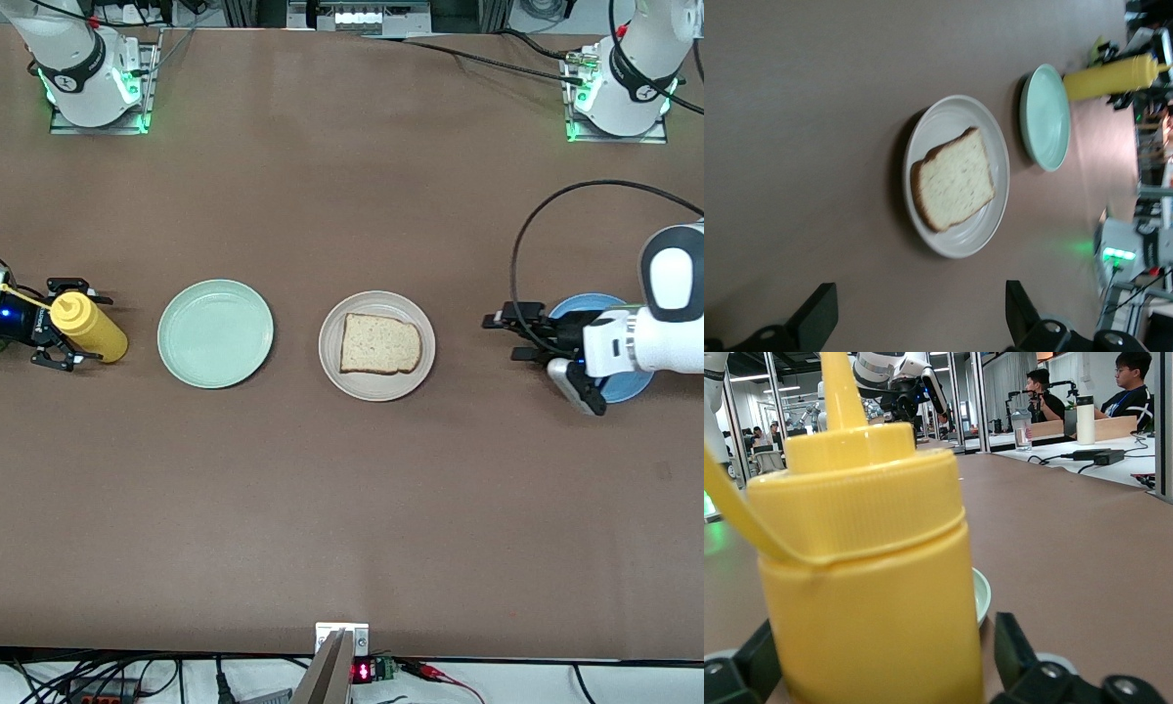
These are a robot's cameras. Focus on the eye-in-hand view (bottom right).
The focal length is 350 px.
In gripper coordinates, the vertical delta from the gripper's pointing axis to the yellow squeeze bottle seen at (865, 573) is 4.7 cm up.
